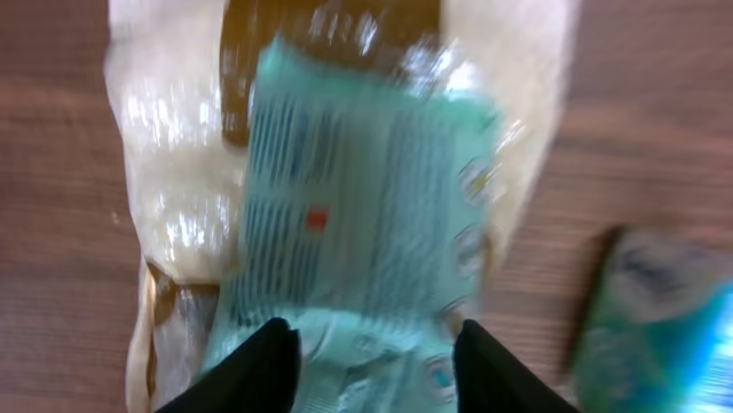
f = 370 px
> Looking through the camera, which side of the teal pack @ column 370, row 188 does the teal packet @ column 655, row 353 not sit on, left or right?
Left
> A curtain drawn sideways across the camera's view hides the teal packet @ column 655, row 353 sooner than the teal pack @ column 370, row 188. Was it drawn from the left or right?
Right
